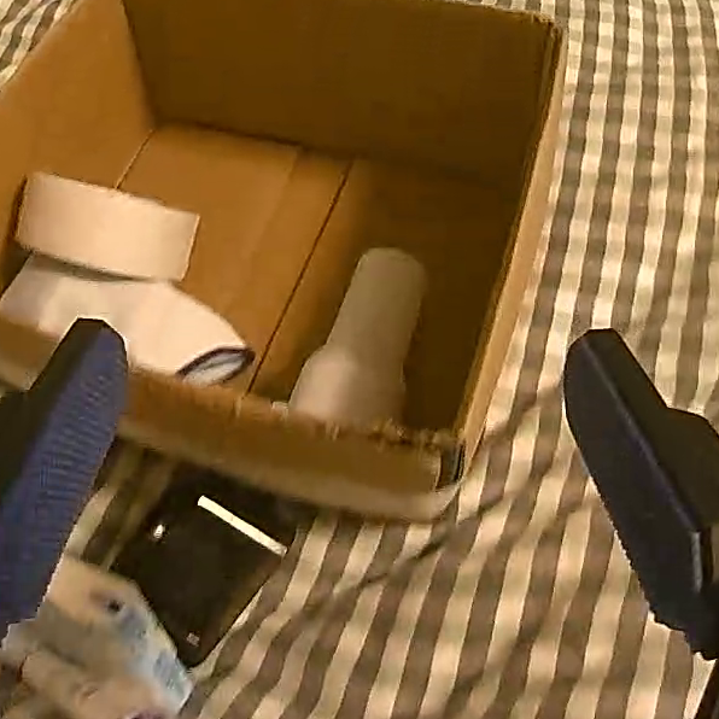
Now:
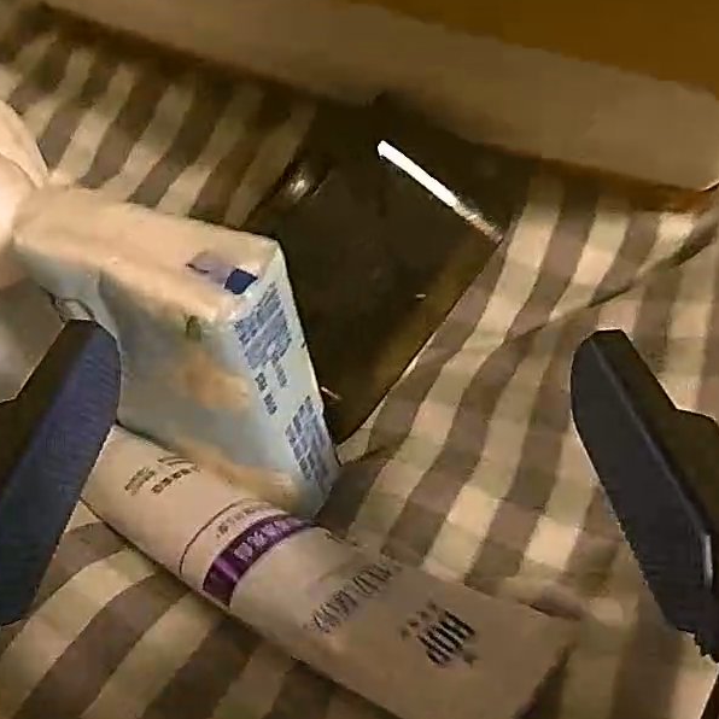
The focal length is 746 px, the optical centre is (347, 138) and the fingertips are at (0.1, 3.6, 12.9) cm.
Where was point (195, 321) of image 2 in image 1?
[93, 623]
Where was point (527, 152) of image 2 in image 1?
[308, 500]
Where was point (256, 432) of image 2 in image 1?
[134, 669]
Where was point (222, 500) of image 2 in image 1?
[119, 702]
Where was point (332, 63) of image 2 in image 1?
[176, 449]
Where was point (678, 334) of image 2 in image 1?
[402, 613]
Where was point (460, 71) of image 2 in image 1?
[246, 468]
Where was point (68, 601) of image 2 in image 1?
out of view
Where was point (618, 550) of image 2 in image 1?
out of view
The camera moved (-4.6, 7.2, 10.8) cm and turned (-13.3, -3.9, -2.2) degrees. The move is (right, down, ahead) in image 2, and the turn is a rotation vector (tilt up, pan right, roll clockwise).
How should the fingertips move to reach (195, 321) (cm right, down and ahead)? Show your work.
Same point in image 1: (93, 623)
Lens distortion: too large to triangulate
Depth ≈ 11.1 cm
Right of the camera = (x - centre x) · depth / focal length = (195 - 347) · 11.1 / 746 = -2.3 cm
Down from the camera = (y - centre y) · depth / focal length = (321 - 138) · 11.1 / 746 = 2.7 cm
From the fingertips = (right, down, depth) - fingertips = (-2.3, 2.7, 11.1) - (0.1, 3.6, 12.9) = (-2.4, -0.9, -1.8) cm
Between the fingers? maybe
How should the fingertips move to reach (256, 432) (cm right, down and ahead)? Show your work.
Same point in image 1: (134, 669)
Lens distortion: too large to triangulate
Depth ≈ 12.7 cm
Right of the camera ≈ -1.6 cm
Down from the camera ≈ 5.3 cm
From the fingertips = (right, down, depth) - fingertips = (-1.6, 5.3, 12.7) - (0.1, 3.6, 12.9) = (-1.7, 1.7, -0.2) cm
Between the fingers? maybe
